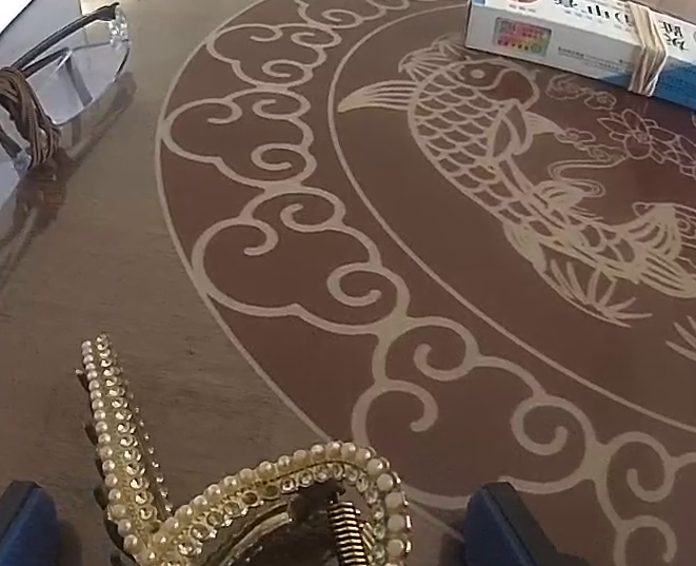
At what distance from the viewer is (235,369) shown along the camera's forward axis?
5.58 inches

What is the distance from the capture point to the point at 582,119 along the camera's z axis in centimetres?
22.8

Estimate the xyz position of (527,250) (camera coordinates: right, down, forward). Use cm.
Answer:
(5.0, -0.9, 17.7)

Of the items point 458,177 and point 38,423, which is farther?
point 458,177

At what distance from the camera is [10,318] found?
14.3cm

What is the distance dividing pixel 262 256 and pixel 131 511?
80 millimetres

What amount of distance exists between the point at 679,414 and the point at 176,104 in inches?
7.05

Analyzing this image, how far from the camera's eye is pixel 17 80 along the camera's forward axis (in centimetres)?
16.3

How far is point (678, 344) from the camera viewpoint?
160 mm

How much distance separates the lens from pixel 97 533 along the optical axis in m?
0.113

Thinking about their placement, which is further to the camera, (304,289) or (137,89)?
(137,89)

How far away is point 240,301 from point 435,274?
0.050m

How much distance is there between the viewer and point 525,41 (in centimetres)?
24.2

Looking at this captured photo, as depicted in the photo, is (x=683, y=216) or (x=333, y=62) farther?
(x=333, y=62)

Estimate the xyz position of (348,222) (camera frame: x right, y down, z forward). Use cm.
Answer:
(0.0, -1.6, 17.6)

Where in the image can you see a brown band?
(27, 111)

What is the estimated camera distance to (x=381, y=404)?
14.0cm

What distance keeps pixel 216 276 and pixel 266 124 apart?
66 mm
